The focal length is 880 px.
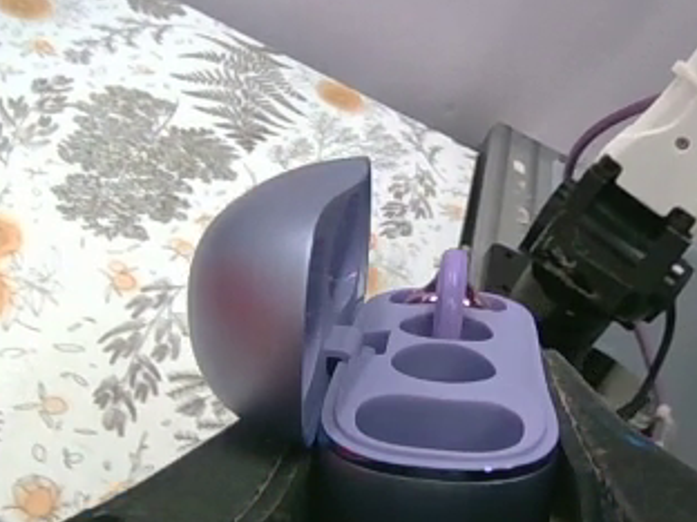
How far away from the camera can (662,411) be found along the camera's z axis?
55.8 cm

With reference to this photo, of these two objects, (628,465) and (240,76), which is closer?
(628,465)

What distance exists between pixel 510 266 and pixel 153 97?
10.61 inches

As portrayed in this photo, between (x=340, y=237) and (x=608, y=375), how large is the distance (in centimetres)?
50.2

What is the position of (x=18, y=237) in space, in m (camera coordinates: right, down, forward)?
(-0.166, -0.012, 0.465)

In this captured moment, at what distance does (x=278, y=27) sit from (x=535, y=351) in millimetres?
684

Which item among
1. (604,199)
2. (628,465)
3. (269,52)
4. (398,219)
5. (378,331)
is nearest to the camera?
(628,465)

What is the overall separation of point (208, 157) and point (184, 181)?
0.038 meters

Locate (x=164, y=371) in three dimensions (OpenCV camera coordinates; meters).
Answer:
(-0.088, 0.054, 0.438)

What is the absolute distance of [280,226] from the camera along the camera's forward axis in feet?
0.312

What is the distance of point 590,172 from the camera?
44.6 cm

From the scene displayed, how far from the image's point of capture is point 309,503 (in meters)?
0.100

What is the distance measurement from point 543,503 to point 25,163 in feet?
1.529

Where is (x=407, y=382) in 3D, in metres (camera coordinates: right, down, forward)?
(0.007, 0.014, 0.103)

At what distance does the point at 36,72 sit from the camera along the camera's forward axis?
1.892ft

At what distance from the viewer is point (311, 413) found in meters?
0.097

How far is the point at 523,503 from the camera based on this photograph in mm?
90

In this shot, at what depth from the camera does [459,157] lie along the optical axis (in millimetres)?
718

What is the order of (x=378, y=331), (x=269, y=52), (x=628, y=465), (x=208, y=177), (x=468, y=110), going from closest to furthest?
(x=628, y=465) < (x=378, y=331) < (x=208, y=177) < (x=269, y=52) < (x=468, y=110)

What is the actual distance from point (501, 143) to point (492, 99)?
4.0 cm

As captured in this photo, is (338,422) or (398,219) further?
(398,219)

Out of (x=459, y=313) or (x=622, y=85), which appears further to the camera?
(x=622, y=85)

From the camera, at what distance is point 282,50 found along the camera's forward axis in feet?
2.543
